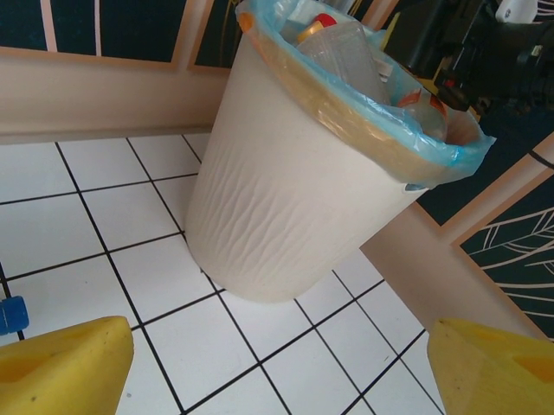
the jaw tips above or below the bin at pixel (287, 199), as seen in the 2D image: below
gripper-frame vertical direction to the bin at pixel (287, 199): down
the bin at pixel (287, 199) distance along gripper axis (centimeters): 21.7
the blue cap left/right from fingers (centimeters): 22.6 left
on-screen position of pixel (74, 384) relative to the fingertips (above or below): below
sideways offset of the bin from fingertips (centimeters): 0.9 right
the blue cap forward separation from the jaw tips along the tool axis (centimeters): 14.9
